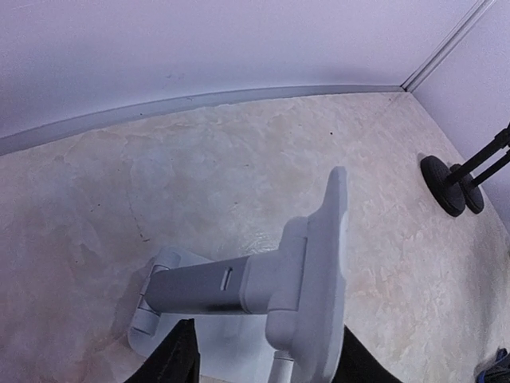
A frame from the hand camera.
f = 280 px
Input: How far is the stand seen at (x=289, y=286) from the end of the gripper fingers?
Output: 1.3 inches
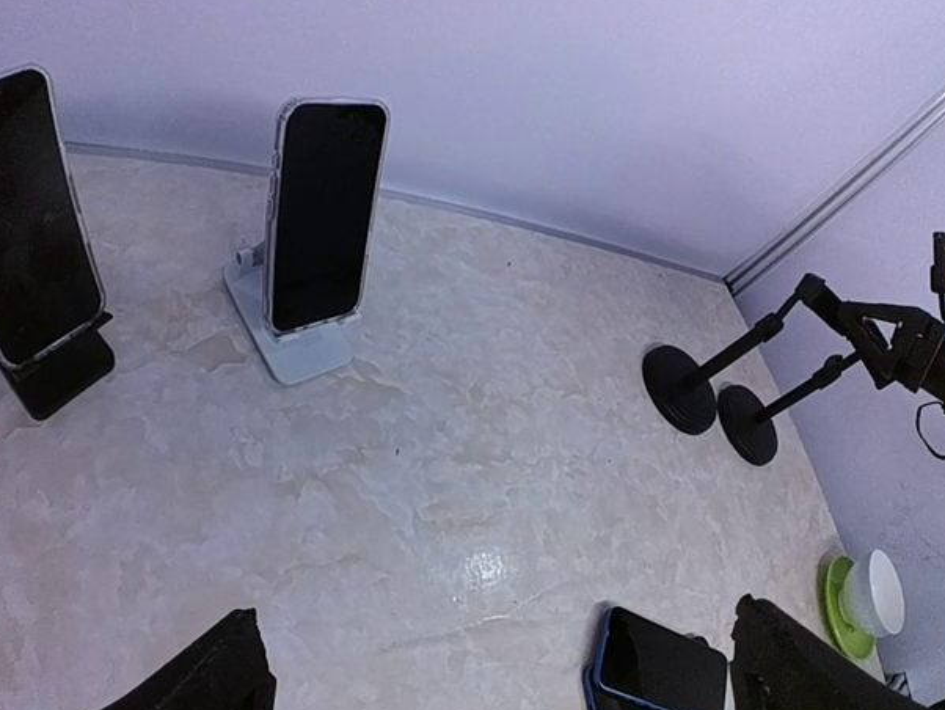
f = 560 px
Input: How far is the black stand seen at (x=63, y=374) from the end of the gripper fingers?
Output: 12.9 inches
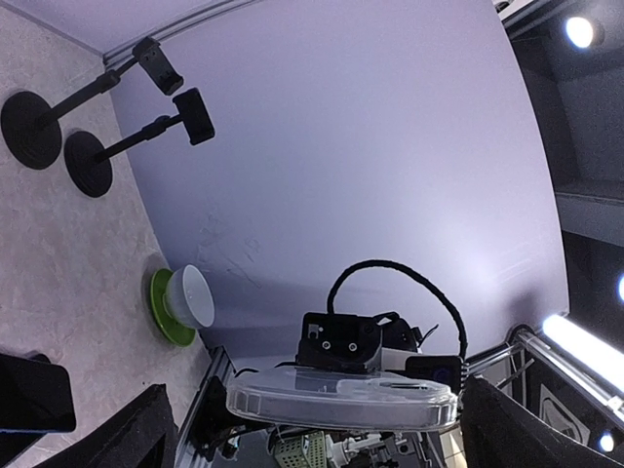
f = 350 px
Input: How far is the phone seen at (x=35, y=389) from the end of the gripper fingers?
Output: 12.2 inches
